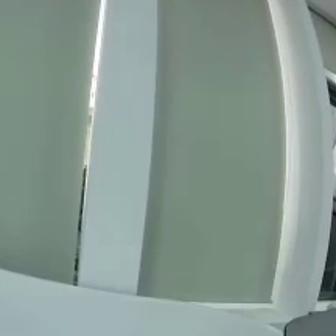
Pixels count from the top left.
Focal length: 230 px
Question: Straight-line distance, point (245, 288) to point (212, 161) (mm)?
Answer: roughly 634 millimetres

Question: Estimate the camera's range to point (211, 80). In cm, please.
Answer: It's roughly 121.4 centimetres from the lens.

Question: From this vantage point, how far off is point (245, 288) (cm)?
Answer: Estimated at 108.8 centimetres.

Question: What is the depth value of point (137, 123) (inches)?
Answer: It's 34.1 inches away.

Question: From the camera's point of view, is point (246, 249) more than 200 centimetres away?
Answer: nope

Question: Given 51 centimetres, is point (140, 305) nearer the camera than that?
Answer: nope

